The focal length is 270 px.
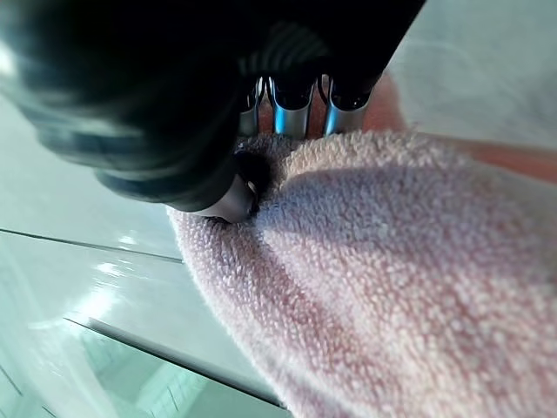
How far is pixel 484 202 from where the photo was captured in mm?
98

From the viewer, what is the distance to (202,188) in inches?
3.80

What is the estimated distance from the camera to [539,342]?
0.310 feet

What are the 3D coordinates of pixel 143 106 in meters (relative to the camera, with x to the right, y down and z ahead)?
(-0.028, -0.027, 0.063)

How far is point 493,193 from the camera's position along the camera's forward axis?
96 millimetres

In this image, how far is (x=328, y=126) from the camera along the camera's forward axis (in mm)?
132

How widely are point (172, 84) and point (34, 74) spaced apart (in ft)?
0.086

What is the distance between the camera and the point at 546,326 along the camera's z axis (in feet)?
0.312

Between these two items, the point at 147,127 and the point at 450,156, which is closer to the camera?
the point at 147,127

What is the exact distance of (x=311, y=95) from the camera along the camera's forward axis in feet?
0.384

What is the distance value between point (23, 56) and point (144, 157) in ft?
0.100

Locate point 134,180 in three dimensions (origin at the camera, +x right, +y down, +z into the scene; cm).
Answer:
(-4.0, -1.3, 8.5)

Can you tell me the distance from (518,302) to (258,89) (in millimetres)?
133

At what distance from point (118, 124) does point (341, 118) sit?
96 millimetres

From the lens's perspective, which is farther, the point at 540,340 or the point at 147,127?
the point at 540,340

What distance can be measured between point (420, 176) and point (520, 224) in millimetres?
41

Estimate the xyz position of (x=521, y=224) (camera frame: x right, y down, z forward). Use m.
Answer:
(0.096, 0.000, 0.103)

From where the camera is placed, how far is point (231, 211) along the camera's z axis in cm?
9.5

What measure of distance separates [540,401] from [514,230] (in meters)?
0.058

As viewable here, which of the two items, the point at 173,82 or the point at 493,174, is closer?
the point at 173,82

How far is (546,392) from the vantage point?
0.080 m
